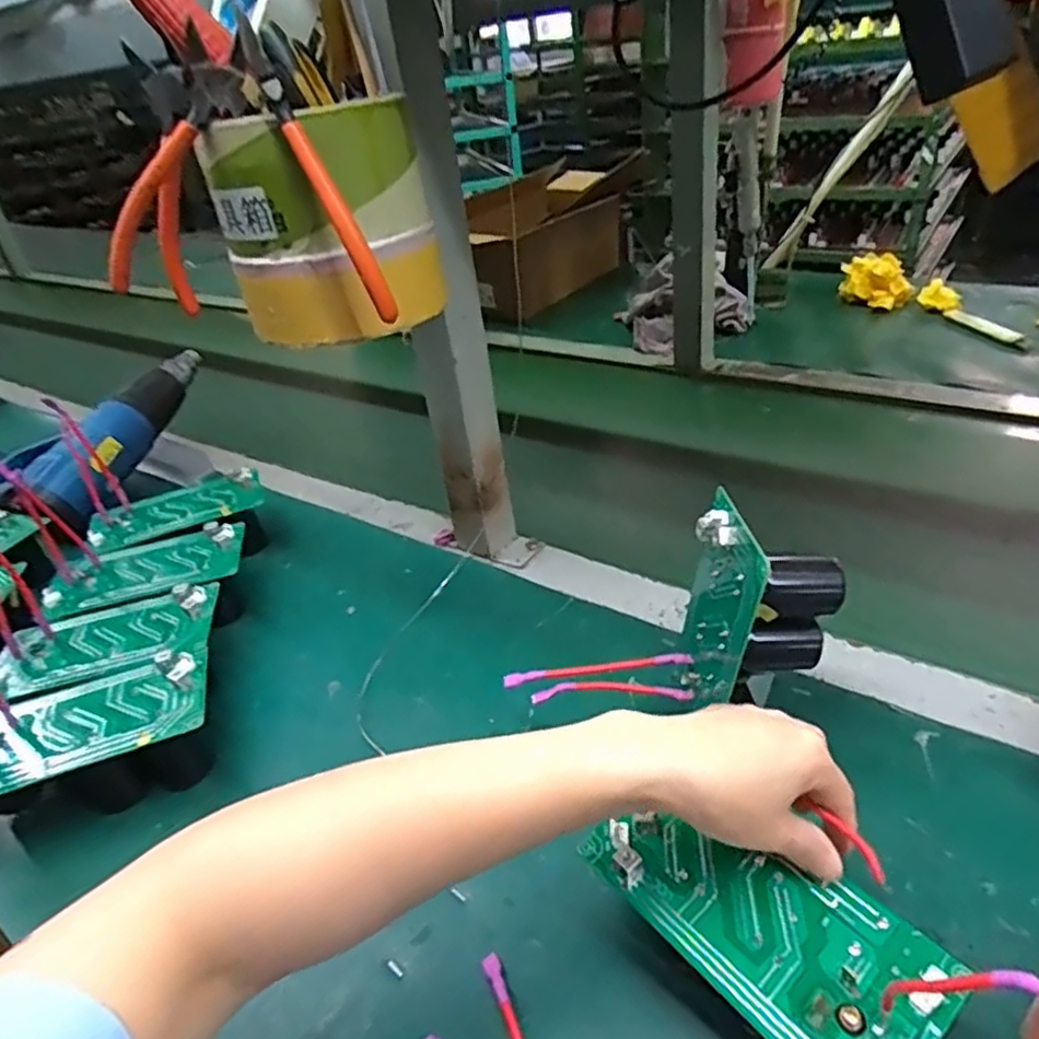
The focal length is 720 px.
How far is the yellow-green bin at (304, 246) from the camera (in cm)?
42.4
